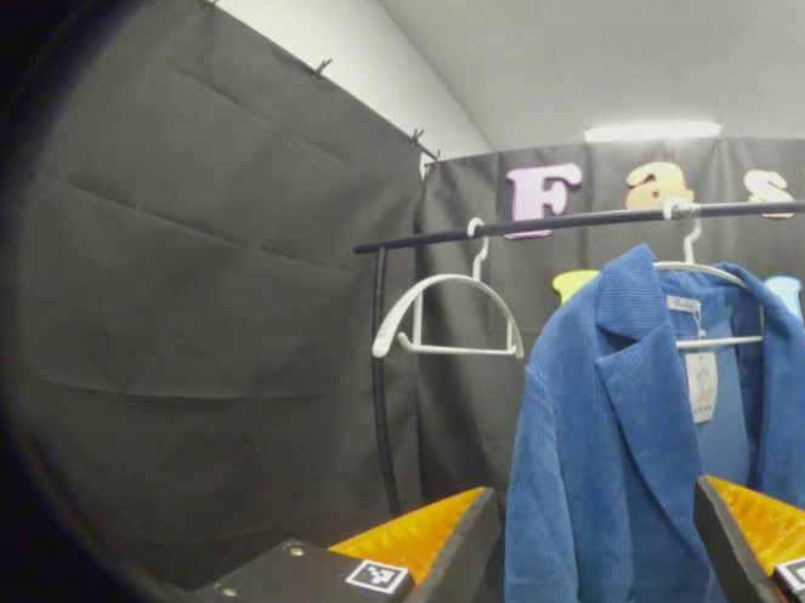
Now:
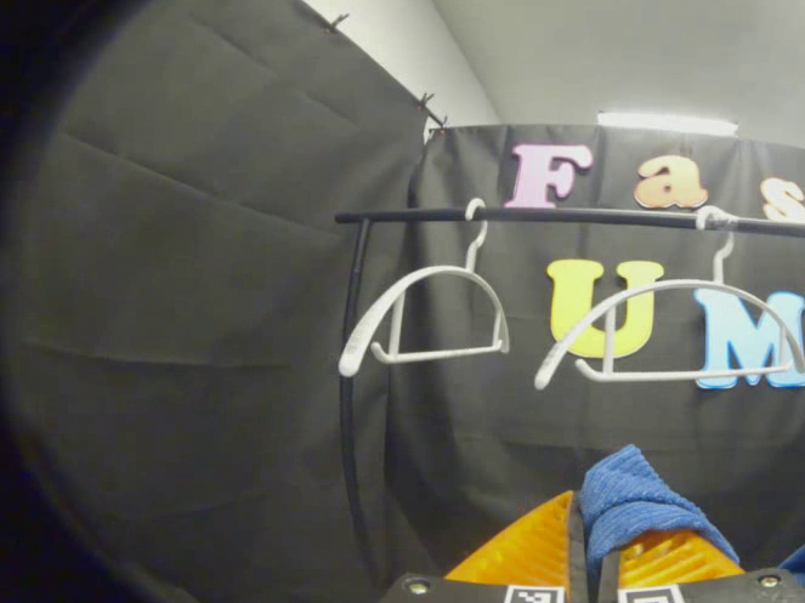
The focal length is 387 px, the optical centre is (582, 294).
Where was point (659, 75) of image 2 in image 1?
[636, 86]
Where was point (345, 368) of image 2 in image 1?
[375, 355]
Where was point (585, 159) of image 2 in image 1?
[575, 176]
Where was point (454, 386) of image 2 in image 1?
[478, 401]
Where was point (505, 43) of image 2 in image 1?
[483, 72]
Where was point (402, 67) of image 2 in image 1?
[390, 106]
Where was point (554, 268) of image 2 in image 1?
[559, 281]
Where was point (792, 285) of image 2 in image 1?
[785, 269]
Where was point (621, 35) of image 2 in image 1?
[592, 52]
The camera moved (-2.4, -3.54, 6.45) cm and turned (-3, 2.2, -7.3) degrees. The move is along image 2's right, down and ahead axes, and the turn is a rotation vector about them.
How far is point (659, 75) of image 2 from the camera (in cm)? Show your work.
Same point in image 1: (636, 86)
Lens distortion: too large to triangulate
Estimated depth ≈ 235.1 cm
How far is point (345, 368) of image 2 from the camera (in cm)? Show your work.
Same point in image 1: (375, 355)
Lens distortion: too large to triangulate
Estimated depth ≈ 20.2 cm
